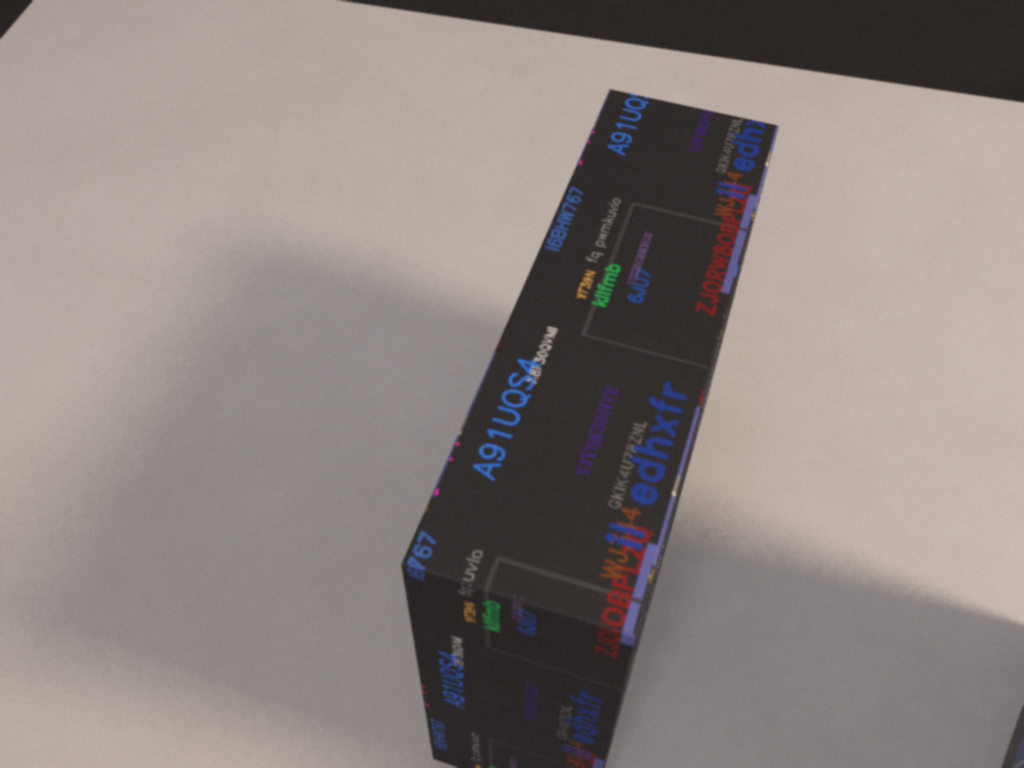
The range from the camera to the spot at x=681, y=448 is 288 millimeters.
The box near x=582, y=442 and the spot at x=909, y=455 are 240 millimeters apart.
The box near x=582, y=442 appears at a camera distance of 289 millimeters.
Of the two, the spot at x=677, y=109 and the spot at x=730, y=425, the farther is the spot at x=730, y=425.
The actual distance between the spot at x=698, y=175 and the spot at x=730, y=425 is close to 160 millimeters.
